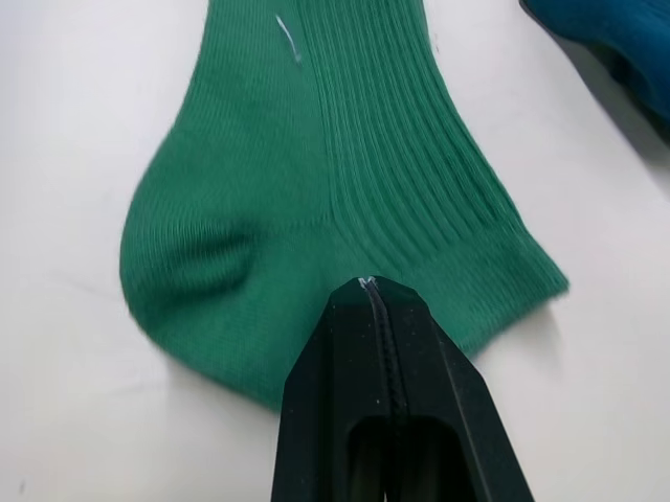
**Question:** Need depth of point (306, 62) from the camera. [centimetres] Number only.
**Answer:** 13.3

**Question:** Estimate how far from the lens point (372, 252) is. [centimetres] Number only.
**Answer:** 10.7

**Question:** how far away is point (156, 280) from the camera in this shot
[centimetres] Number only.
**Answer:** 8.4

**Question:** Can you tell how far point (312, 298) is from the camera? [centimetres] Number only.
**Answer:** 9.6

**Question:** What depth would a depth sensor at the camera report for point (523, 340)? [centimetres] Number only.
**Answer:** 10.4

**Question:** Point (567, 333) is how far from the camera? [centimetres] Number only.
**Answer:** 10.7

